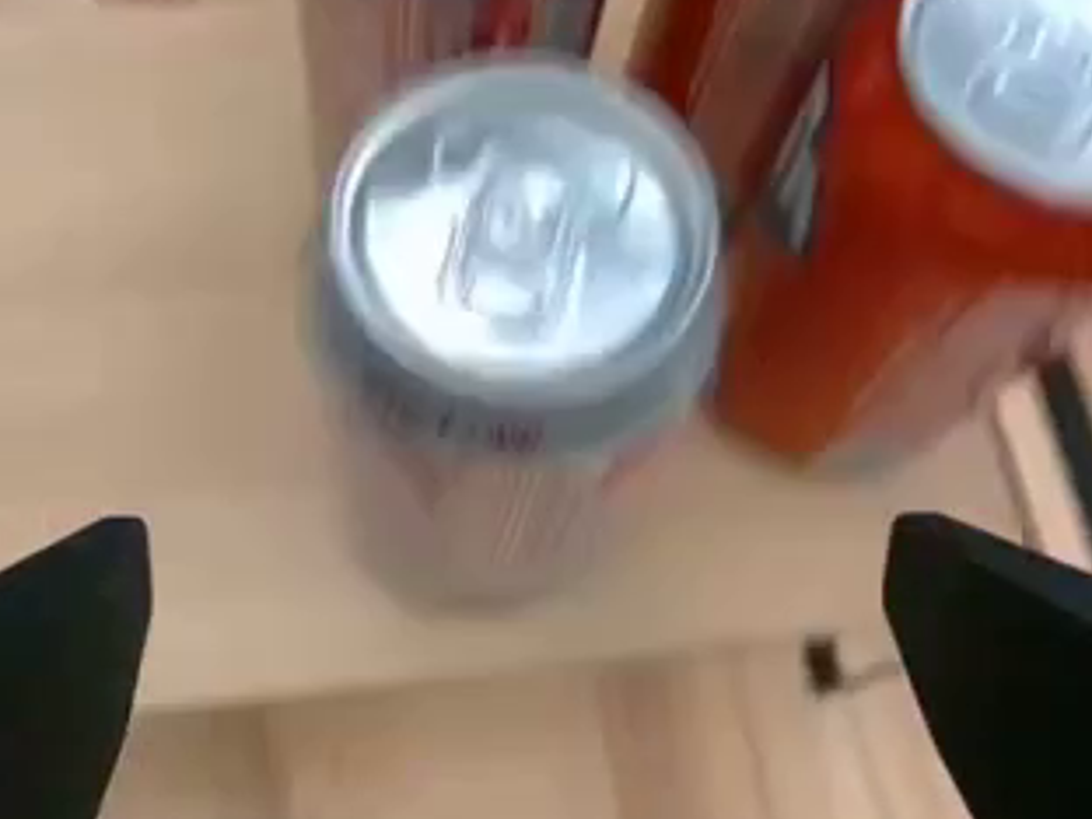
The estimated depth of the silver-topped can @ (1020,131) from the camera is 18.0 centimeters.
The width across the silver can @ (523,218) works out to 5.9 centimeters.
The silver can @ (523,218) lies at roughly 17.0 centimeters from the camera.
